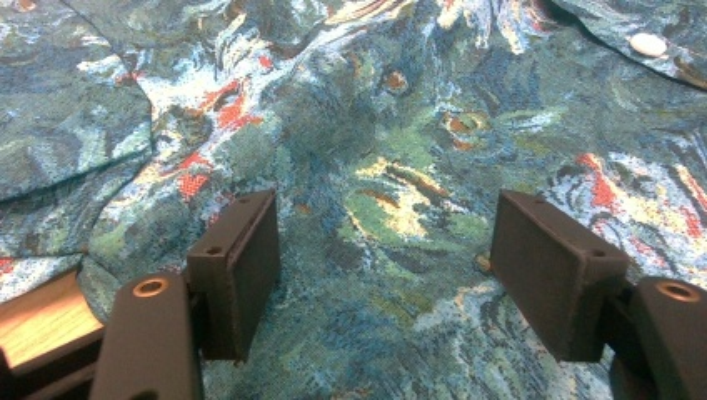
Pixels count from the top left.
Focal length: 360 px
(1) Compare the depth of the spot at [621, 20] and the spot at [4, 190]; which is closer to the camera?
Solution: the spot at [4, 190]
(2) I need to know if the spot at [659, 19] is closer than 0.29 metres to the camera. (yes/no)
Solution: yes
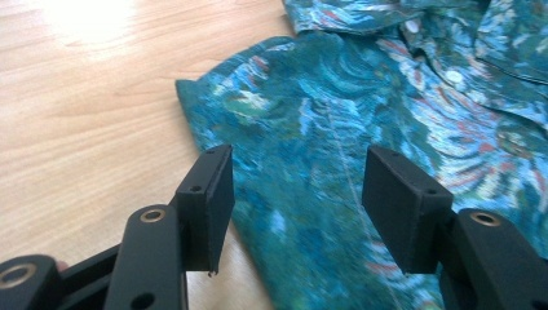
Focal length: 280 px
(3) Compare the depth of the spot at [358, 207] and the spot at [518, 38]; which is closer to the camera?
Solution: the spot at [358, 207]
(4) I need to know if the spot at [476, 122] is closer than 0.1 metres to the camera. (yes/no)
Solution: no
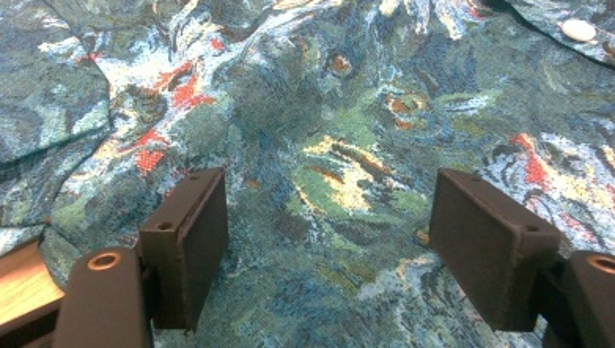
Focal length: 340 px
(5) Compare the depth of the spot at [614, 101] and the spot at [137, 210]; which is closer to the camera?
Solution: the spot at [137, 210]
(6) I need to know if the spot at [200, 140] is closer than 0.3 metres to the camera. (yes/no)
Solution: yes
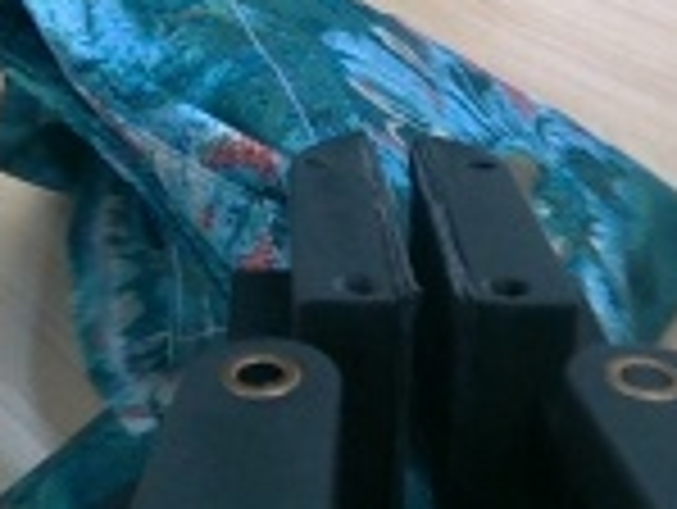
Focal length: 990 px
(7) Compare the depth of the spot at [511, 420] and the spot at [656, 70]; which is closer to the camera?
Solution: the spot at [511, 420]
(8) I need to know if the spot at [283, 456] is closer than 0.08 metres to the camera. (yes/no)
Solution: yes
